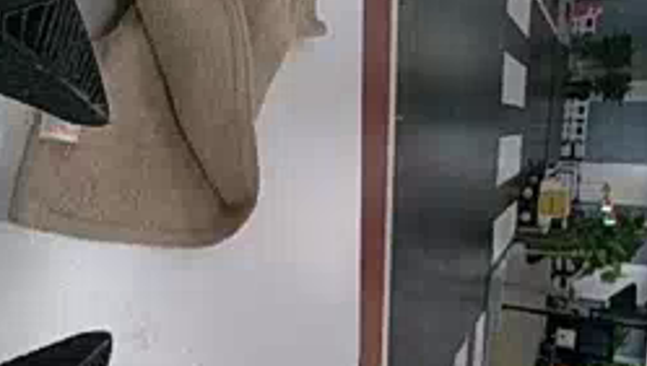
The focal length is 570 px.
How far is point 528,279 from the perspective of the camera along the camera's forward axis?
8.871 meters

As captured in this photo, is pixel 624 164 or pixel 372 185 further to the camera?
pixel 624 164

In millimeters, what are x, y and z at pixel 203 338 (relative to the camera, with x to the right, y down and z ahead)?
(-80, 105, 371)

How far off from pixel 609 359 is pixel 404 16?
11.298 meters

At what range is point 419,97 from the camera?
141.61 inches

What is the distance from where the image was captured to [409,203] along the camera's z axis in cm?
356.6

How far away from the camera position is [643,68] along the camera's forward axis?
42.685 ft

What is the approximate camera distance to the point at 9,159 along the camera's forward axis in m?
0.242

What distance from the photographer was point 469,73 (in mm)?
4802

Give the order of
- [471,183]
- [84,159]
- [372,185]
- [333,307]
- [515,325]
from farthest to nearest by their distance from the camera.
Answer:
[515,325], [471,183], [372,185], [333,307], [84,159]

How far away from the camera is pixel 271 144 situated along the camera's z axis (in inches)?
17.16

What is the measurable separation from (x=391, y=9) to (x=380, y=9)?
0.496 ft

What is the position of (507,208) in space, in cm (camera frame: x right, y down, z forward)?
(235.9, 34.0, 723.7)

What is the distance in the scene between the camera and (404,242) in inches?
138.29

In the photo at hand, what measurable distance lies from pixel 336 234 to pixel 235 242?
0.167 m

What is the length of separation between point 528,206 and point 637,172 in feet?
21.046

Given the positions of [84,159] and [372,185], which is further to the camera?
[372,185]
